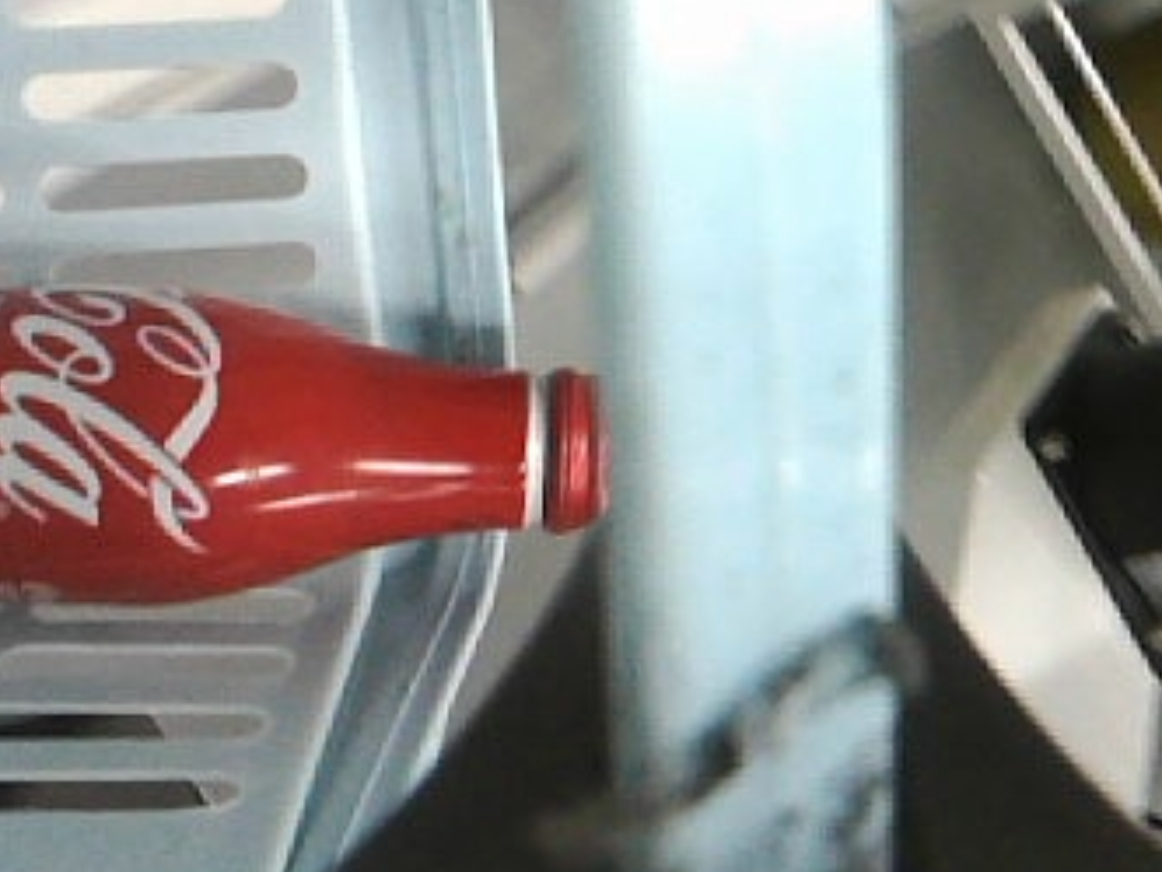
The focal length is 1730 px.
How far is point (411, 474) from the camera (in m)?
0.271
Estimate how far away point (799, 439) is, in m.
0.075
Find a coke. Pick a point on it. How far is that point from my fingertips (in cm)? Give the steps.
Where the fingertips would meet: at (743, 623), depth ≈ 12.0 cm
Coke: at (82, 439), depth ≈ 26.2 cm
Ahead = object depth − fingertip depth = 26.2 − 12.0 = 14.2 cm
Right of the fingertips ≈ -9.9 cm
Down from the fingertips ≈ 0.7 cm
Total distance = √(ahead² + right² + down²) = √(14.2² + (-9.9)² + 0.7²) = 17.3 cm
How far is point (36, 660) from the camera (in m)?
0.301
